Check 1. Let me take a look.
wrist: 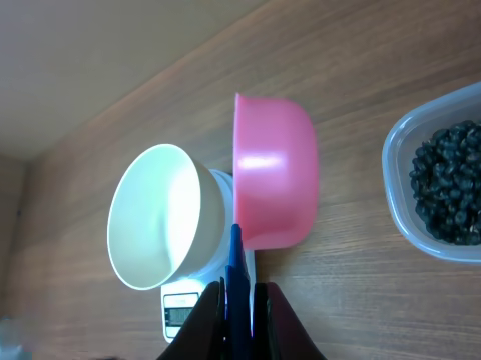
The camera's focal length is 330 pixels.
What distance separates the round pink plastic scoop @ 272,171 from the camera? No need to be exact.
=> ~13 cm.
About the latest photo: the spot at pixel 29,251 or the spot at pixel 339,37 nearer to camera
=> The spot at pixel 339,37.
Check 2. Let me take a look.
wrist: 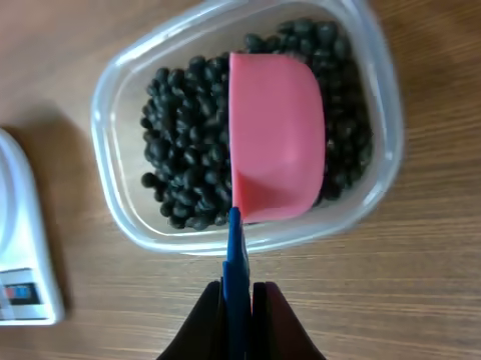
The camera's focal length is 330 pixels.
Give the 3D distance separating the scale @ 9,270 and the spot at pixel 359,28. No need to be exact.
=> ~39 cm.
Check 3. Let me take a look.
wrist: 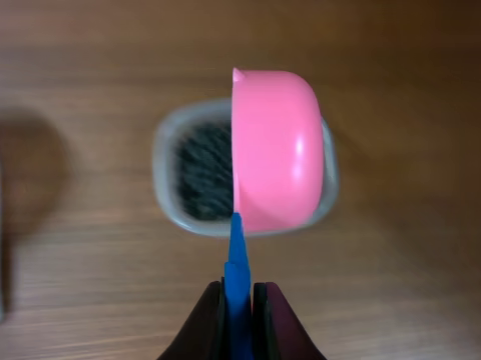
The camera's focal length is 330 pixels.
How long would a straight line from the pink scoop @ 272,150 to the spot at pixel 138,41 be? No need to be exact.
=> ~32 cm.
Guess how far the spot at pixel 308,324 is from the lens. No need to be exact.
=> ~35 cm.
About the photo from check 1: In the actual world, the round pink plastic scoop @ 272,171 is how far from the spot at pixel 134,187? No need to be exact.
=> ~34 cm.
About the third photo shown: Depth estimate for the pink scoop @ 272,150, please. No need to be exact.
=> ~13 cm.
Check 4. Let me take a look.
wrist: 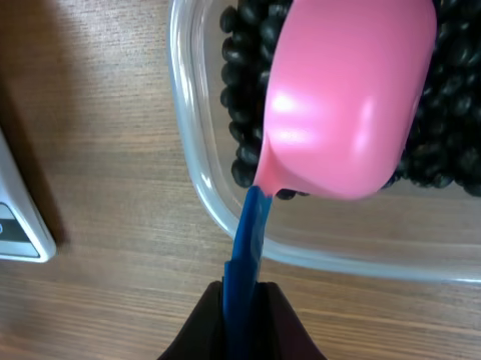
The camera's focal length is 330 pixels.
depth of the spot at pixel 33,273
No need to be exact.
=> ~30 cm.
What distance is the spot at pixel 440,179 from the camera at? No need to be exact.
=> ~13 cm.
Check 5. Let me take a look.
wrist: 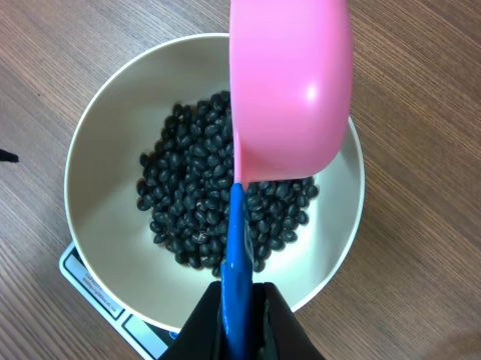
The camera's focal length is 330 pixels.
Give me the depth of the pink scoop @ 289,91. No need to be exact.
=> ~10 cm.
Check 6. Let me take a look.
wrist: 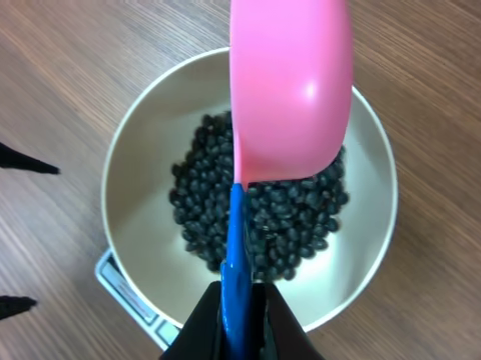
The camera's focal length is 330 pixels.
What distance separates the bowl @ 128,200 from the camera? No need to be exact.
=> ~22 cm.
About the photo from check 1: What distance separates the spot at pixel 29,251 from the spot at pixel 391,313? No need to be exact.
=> ~87 cm.
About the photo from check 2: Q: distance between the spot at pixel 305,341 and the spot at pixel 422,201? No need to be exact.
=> ~16 cm.
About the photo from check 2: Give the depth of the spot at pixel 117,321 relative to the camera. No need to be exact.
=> ~30 cm.
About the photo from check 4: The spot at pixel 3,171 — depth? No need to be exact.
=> ~23 cm.
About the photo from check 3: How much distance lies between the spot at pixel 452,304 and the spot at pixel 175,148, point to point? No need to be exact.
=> ~35 cm.
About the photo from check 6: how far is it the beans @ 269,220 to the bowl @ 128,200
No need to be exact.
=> ~9 cm.
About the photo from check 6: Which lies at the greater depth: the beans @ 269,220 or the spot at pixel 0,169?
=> The spot at pixel 0,169.
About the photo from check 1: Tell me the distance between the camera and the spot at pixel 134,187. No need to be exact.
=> ~43 cm.
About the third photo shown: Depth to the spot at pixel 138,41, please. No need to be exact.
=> ~38 cm.
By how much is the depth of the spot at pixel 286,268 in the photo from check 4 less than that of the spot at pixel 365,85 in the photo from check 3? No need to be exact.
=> 17 cm.
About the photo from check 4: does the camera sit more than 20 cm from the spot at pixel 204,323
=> No.
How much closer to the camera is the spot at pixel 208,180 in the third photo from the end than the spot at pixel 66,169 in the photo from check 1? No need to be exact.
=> 69 cm.
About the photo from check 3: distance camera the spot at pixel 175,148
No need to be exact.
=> ~31 cm.
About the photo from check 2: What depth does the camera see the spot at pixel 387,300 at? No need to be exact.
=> ~20 cm.
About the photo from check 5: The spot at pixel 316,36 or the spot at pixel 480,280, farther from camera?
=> The spot at pixel 480,280.
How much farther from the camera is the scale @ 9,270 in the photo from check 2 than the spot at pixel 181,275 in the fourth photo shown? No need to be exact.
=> 9 cm.
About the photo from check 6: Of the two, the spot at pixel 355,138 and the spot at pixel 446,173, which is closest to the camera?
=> The spot at pixel 355,138.
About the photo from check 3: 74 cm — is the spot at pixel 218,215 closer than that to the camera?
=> Yes.
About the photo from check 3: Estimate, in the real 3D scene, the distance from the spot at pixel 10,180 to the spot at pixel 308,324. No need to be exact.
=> ~35 cm.
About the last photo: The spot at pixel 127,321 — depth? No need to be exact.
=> ~29 cm.
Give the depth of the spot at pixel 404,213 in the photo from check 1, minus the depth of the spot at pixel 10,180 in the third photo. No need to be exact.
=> -11 cm.
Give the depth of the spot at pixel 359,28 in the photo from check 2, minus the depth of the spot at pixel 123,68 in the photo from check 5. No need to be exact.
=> -7 cm.
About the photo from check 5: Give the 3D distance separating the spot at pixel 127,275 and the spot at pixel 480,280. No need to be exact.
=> ~26 cm.
